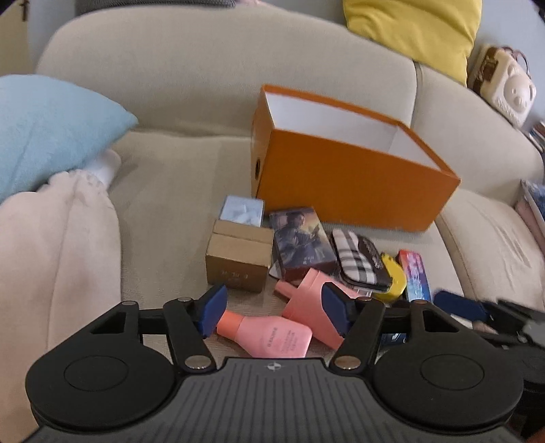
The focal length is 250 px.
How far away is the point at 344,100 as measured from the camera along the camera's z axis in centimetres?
45.0

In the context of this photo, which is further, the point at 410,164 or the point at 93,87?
the point at 93,87

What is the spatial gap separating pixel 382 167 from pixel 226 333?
250mm

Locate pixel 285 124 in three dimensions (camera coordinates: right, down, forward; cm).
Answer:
(2.7, -19.2, 42.8)

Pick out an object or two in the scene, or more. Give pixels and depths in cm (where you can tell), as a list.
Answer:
- beige sofa (177, 218): 31.1 cm
- flat pink bottle (269, 336): 19.4 cm
- light blue pillow (48, 126)
- pale blue box (242, 209): 27.4 cm
- yellow cushion (415, 31)

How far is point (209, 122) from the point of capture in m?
0.457

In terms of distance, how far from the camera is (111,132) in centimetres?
26.7

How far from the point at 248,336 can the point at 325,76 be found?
0.473 meters

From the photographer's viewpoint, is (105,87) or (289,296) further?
(105,87)

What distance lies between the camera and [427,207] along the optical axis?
0.331 m

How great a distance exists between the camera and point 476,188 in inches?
22.54

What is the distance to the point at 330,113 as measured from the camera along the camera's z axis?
425mm

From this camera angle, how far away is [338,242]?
0.953 feet

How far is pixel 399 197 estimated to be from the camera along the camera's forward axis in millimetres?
314

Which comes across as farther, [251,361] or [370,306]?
[370,306]

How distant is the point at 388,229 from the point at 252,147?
26.1 cm

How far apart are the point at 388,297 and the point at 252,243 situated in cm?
16.5

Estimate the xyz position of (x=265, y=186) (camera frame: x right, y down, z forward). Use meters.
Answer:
(-0.007, -0.051, 0.292)
